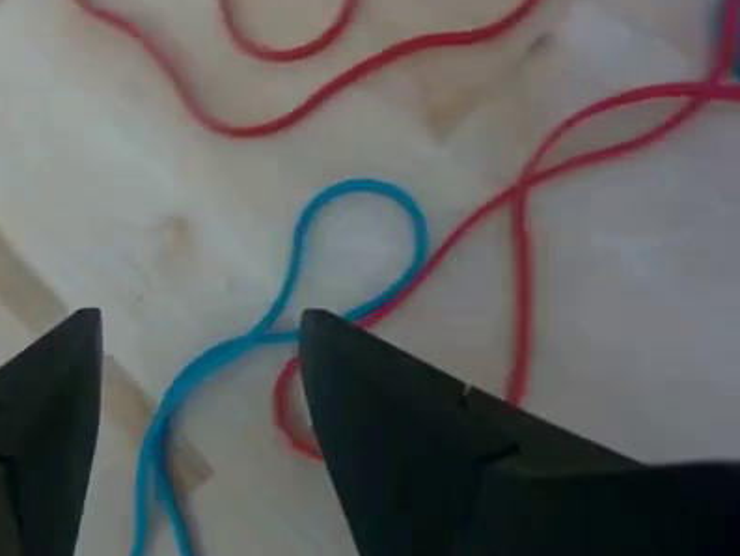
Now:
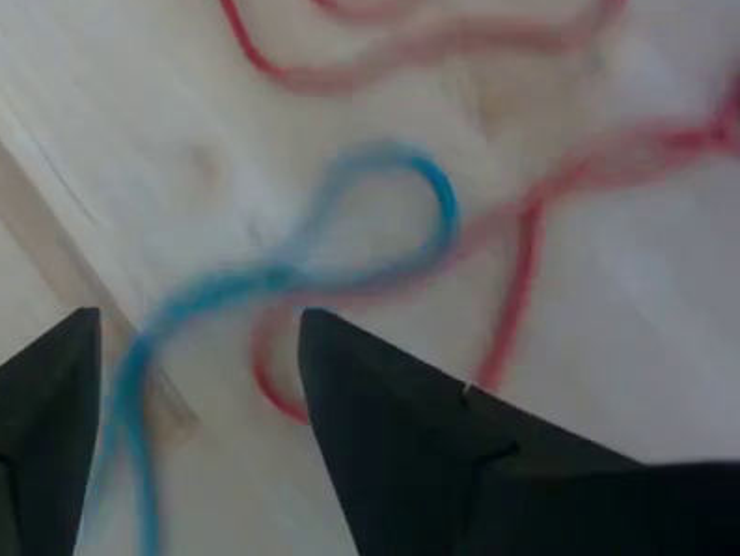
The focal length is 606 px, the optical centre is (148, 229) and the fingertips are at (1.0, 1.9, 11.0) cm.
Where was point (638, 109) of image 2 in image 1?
[605, 78]
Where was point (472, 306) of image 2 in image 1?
[477, 321]
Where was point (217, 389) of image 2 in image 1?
[232, 442]
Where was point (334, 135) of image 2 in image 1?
[295, 177]
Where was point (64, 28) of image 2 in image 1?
[42, 137]
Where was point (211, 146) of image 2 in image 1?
[184, 214]
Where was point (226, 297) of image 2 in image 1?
[227, 355]
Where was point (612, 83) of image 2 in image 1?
[569, 58]
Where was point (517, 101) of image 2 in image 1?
[470, 101]
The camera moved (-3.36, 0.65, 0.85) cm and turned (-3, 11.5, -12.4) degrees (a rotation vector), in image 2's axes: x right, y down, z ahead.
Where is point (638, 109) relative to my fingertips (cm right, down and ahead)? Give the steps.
Match in image 1: (605, 78)
Lens distortion: small
With the camera's turn undone = (605, 78) rotated by (3, -11.5, 12.4) degrees = (463, 143)
Shift in x = 463 - 638 = -175 px
Pixels from centre = 463 - 148 = 315 px
Depth = (focal length × move right - pixels from centre × move ahead) / shift = (606 × (-3.36) - 315 × 0.85) / (-175) = (-2036.16 - 267.75) / (-175) = -2303.91 / (-175) = 13.2 cm
Right of the camera ≈ 10.8 cm
Down from the camera ≈ -2.7 cm
From the fingertips = (right, down, depth) - fingertips = (10.8, -2.7, 13.2) - (1.0, 1.9, 11.0) = (9.8, -4.6, 2.2) cm
Is that point where the fingertips would close? no
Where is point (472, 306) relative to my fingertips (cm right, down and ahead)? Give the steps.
Match in image 1: (477, 321)
Lens distortion: small
With the camera's turn undone = (477, 321) rotated by (3, -11.5, 12.4) degrees = (311, 333)
Shift in x = 311 - 472 = -161 px
Pixels from centre = 311 - 148 = 163 px
Depth = (focal length × move right - pixels from centre × move ahead) / shift = (606 × (-3.36) - 163 × 0.85) / (-161) = (-2036.16 - 138.55) / (-161) = -2174.71 / (-161) = 13.5 cm
Right of the camera = (x - centre x) × depth / focal length = (472 - 148) × 13.5 / 606 = 7.2 cm
Down from the camera = (y - centre y) × depth / focal length = (306 - 229) × 13.5 / 606 = 1.7 cm
From the fingertips = (right, down, depth) - fingertips = (7.2, 1.7, 13.5) - (1.0, 1.9, 11.0) = (6.2, -0.2, 2.5) cm
Is that point where the fingertips would close? no
